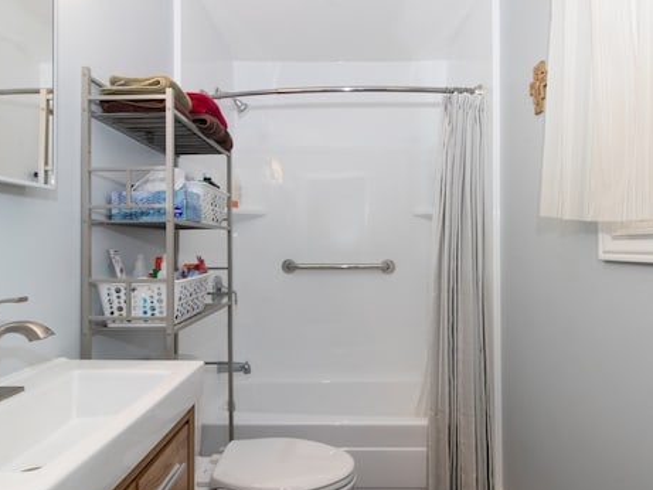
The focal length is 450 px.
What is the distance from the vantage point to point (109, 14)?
1386mm

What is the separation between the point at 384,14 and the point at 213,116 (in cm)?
124

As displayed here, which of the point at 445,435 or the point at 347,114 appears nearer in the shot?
the point at 445,435

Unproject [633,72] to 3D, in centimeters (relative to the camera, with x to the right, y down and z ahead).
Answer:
(62, -35, 94)

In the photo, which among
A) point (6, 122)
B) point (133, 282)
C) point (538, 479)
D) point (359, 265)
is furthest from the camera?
point (359, 265)

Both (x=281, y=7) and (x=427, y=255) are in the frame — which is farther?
(x=427, y=255)

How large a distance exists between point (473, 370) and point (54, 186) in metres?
1.70

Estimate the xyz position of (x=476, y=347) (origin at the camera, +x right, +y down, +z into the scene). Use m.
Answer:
(0.64, 0.44, 1.96)

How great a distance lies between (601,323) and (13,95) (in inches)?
60.7

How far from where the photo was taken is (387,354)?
2.80m

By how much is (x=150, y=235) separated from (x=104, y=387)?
80cm

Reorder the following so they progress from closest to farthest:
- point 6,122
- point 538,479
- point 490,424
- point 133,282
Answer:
point 6,122 < point 133,282 < point 538,479 < point 490,424

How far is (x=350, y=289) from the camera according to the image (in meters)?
2.81

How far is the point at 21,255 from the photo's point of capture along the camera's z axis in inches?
39.2

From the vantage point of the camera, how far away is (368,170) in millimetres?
2816

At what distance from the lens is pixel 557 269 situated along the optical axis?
4.87 feet

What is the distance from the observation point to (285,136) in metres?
2.82

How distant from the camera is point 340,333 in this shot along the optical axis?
2806 mm

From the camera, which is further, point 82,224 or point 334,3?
point 334,3

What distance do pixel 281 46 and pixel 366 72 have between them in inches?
22.7

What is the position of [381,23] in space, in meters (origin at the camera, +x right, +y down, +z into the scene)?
(0.28, -1.15, 2.36)

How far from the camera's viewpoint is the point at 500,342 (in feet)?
6.48

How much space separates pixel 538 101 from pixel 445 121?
0.56 metres
